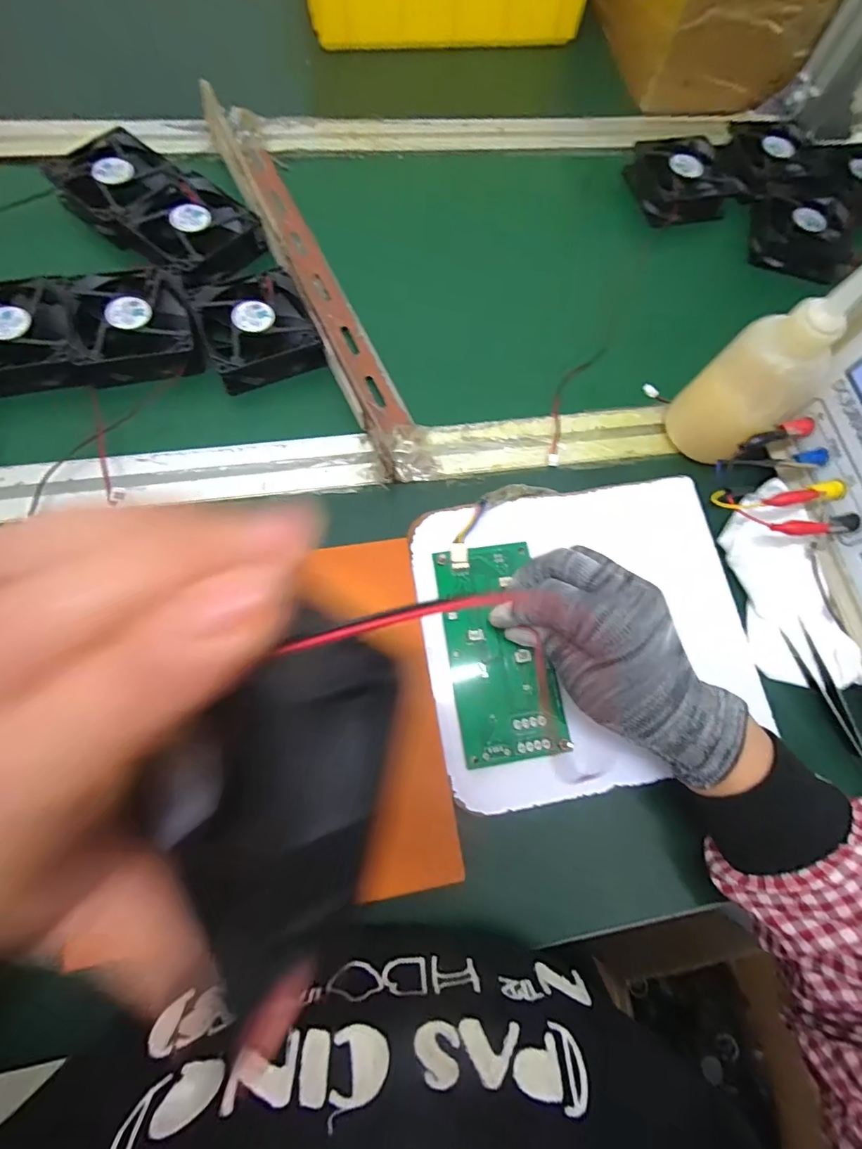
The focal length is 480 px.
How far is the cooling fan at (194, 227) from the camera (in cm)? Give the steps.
Edges: (142, 198), (242, 269)
True size ≈ 9.9 cm
Apparent size = √((242 − 142)² + (269 − 198)²) = 123 px
Depth = focal length × true size / apparent size = 480 × 9.9 / 123 = 38.6 cm
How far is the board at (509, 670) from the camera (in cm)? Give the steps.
Edges: (480, 547), (520, 761)
True size ≈ 13.7 cm
Apparent size = √((520 − 480)² + (761 − 547)²) = 218 px
Depth = focal length × true size / apparent size = 480 × 13.7 / 218 = 30.2 cm
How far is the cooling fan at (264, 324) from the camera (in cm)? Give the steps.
Edges: (241, 277), (276, 383)
True size ≈ 8.6 cm
Apparent size = √((276 − 241)² + (383 − 277)²) = 112 px
Depth = focal length × true size / apparent size = 480 × 8.6 / 112 = 36.9 cm
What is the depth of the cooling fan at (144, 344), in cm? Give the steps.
Edges: (72, 334), (200, 335)
True size ≈ 9.6 cm
Apparent size = √((200 − 72)² + (335 − 334)²) = 128 px
Depth = focal length × true size / apparent size = 480 × 9.6 / 128 = 36.0 cm
